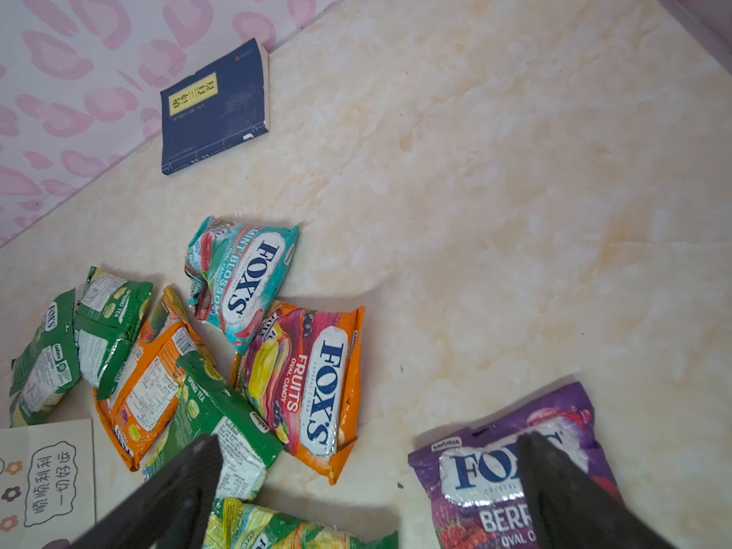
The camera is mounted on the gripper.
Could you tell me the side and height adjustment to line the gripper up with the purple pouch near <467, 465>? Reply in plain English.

2.9 inches to the right and 4.7 inches down, then it's aligned.

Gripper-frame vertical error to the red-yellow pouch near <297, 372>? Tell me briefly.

It's 4.0 inches down in the gripper's frame.

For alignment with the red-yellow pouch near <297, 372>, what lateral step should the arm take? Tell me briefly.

Roughly 2.2 inches to the left.

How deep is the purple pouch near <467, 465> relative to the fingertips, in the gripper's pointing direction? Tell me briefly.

About 2.9 inches, forward only.

